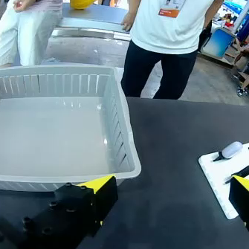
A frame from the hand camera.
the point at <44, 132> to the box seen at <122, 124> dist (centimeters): 15.9
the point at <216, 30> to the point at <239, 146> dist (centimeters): 298.3
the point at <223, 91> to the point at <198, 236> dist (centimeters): 227.5
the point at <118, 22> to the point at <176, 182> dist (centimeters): 92.5
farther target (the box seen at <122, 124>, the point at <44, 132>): point at <44, 132>
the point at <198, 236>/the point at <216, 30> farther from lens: point at <216, 30>
